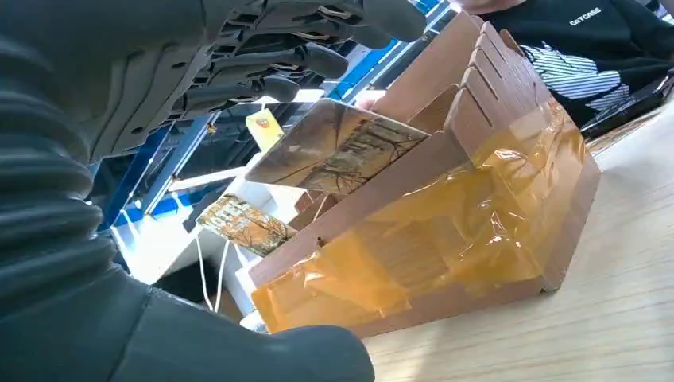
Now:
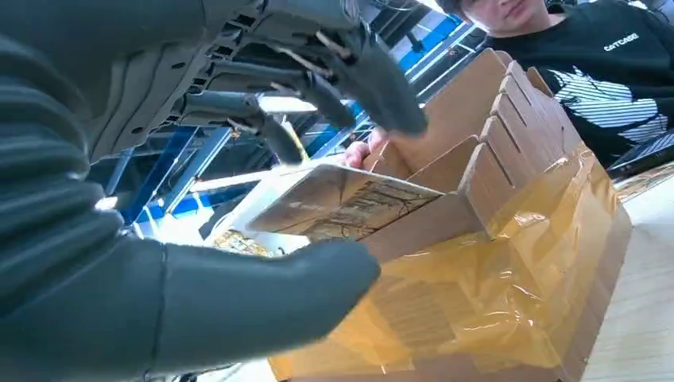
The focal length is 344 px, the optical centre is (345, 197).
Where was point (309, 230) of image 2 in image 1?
[305, 181]
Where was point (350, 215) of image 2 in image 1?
[345, 161]
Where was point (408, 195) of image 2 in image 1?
[398, 137]
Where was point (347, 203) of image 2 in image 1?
[342, 146]
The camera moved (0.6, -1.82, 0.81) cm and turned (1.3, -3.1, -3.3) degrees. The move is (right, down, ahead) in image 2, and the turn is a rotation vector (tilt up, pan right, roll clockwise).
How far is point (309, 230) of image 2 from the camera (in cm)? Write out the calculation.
Match in image 1: (305, 181)
Lens distortion: small
Without the rotation = (305, 181) rotated by (-1.3, 3.1, 3.3) degrees = (325, 187)
Parallax in y = 187 - 230 = -43 px
Pixels from centre = 187 - 197 = -10 px
Depth = (focal length * move down - pixels from centre * move ahead) / parallax = (344 * (-1.82) - (-10) * 0.81) / (-43) = (-626.08 - (-8.1)) / (-43) = -617.98 / (-43) = 14.4 cm
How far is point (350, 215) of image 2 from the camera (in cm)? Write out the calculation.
Match in image 1: (345, 161)
Lens distortion: small
Without the rotation = (345, 161) rotated by (-1.3, 3.1, 3.3) degrees = (365, 169)
Parallax in y = 169 - 215 = -46 px
Pixels from centre = 169 - 197 = -28 px
Depth = (focal length * move down - pixels from centre * move ahead) / parallax = (344 * (-1.82) - (-28) * 0.81) / (-46) = (-626.08 - (-22.68)) / (-46) = -603.4 / (-46) = 13.1 cm
